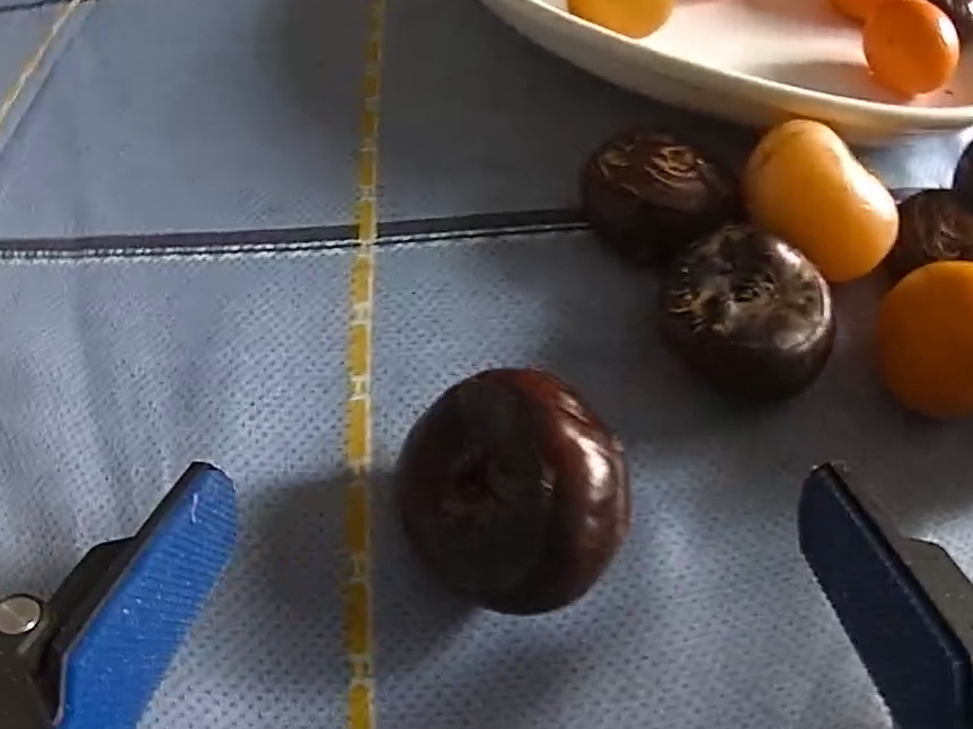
Say someone nudges the blue cloth at x=58, y=272 straight away from the middle of the picture. Would it slide right or left?
Answer:
Left.
Moving the blue cloth at x=58, y=272 which way, left or right, would make it more off-centre in the picture?
Answer:
Left.
